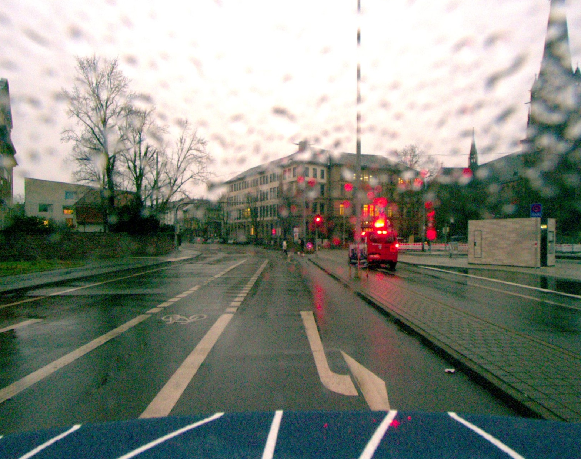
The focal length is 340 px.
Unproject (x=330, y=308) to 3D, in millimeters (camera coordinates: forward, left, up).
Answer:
(8115, -950, -1904)

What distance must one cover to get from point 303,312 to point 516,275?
56.5 feet

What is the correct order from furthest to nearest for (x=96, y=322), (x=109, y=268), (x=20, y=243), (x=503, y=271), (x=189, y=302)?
(x=20, y=243)
(x=109, y=268)
(x=503, y=271)
(x=189, y=302)
(x=96, y=322)

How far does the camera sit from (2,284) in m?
12.6

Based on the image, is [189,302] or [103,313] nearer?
[103,313]

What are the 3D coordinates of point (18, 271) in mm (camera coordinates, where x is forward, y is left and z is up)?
(16223, 13509, -2099)

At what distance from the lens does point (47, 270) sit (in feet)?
56.7

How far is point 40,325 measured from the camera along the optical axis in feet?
22.6

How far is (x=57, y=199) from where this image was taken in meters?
76.9

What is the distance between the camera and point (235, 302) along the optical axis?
9.03m

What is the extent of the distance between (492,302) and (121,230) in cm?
3077

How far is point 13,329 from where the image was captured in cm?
665

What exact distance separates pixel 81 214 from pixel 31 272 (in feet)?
168

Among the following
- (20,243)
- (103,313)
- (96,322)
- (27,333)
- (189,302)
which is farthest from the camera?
(20,243)

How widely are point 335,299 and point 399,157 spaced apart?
6586cm

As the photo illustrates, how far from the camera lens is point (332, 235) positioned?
241ft

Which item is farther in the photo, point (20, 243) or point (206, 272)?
point (20, 243)

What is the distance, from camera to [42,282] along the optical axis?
1340cm

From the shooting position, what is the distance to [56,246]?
1002 inches

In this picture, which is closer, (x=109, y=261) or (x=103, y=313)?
(x=103, y=313)

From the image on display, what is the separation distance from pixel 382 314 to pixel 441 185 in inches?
2704

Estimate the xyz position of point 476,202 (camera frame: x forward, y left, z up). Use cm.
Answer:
(7127, -3847, 553)

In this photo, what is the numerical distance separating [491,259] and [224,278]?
1600 centimetres
